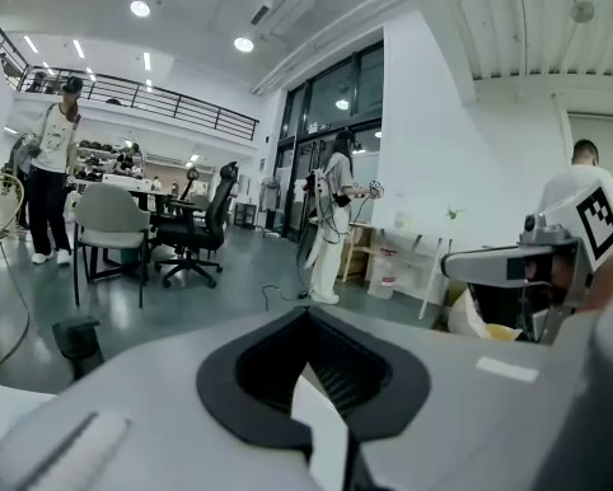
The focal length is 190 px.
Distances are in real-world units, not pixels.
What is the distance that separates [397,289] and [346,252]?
0.798 m

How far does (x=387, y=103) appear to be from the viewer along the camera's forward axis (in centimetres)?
228.8

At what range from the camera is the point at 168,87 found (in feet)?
11.513

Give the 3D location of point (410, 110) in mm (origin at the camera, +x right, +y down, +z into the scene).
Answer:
(1465, -1843, 2059)

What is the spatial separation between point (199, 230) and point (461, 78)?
120.28 inches

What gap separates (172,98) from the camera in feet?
11.840

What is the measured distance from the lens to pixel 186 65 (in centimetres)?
353.6

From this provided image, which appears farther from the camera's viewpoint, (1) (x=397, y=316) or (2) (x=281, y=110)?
(2) (x=281, y=110)

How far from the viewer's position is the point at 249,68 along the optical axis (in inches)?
167.07

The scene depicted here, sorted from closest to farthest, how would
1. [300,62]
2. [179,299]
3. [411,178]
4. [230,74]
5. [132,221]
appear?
[132,221], [179,299], [411,178], [300,62], [230,74]

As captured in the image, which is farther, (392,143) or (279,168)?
(279,168)

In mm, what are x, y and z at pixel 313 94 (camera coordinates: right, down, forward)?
(182, -4000, 4159)

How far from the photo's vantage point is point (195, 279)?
1.688 meters

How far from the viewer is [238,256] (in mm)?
2707

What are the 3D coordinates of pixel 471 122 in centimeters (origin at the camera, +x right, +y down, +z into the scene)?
(196.8, -137.2, 154.3)

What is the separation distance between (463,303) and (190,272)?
2516 millimetres

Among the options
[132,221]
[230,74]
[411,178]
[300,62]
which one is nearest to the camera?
[132,221]

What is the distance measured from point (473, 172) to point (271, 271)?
2657 mm

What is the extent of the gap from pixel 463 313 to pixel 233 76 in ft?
24.881

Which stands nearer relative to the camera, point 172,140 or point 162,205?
point 162,205

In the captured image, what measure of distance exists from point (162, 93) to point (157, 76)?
56.2cm

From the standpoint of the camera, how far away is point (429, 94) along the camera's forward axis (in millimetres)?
1828

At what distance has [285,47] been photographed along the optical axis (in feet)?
11.687
